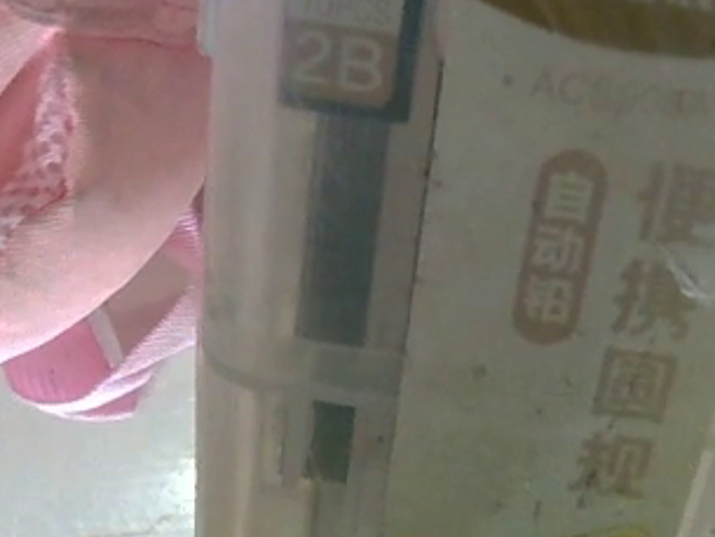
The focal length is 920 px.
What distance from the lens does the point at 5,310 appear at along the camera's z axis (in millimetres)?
169

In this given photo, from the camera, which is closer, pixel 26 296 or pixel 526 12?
pixel 526 12

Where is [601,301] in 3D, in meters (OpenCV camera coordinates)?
(0.018, 0.002, 0.065)

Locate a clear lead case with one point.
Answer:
(474, 313)

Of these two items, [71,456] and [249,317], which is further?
[71,456]

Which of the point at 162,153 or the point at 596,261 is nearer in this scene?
the point at 596,261

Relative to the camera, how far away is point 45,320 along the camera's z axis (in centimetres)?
17.4

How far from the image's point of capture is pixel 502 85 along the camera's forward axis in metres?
0.063

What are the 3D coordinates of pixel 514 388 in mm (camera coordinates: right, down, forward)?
(12, 9, 67)

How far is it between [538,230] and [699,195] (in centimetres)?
1.1

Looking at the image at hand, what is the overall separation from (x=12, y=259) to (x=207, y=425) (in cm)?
9.6

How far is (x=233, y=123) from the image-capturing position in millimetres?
69

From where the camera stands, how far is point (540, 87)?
6.2 centimetres

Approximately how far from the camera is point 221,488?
0.077 metres

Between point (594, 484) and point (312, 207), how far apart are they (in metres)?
0.030

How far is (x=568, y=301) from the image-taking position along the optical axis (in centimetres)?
6.5

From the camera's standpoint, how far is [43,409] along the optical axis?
0.808ft

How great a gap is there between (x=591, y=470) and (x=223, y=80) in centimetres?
4.0
